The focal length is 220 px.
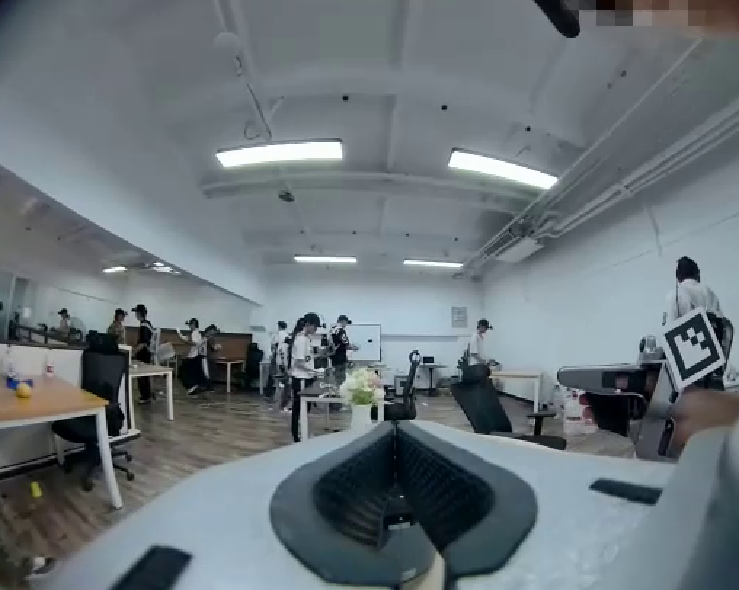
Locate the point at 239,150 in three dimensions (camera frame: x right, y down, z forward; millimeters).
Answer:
(-1221, -1354, 1734)

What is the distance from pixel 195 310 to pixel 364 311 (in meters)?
4.751

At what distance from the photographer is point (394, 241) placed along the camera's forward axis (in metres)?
4.689

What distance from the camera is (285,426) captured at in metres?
2.771

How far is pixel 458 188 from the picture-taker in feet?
10.143

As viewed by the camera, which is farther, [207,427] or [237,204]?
[237,204]

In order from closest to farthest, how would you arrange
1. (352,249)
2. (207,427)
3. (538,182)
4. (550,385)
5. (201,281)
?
(538,182)
(207,427)
(550,385)
(201,281)
(352,249)

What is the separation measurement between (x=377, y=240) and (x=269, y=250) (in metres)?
2.382

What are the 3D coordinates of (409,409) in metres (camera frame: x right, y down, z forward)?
(0.437, 1.286, 2.246)

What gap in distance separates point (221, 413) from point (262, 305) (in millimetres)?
2973

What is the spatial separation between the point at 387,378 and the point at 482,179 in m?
4.567

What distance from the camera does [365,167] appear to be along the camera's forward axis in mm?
3004

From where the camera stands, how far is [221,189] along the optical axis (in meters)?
3.147

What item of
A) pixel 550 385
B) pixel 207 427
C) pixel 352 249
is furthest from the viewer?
pixel 352 249

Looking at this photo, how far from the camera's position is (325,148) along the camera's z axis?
1792 mm

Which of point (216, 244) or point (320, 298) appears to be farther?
point (320, 298)

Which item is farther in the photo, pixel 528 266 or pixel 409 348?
pixel 409 348

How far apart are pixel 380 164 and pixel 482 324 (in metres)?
3.164

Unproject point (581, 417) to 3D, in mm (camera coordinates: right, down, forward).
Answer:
(2636, 1509, 1779)

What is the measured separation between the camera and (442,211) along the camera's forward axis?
371.0 centimetres

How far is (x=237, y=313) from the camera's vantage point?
5.387m

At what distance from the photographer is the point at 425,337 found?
212.19 inches

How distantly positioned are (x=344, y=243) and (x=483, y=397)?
161.90 inches
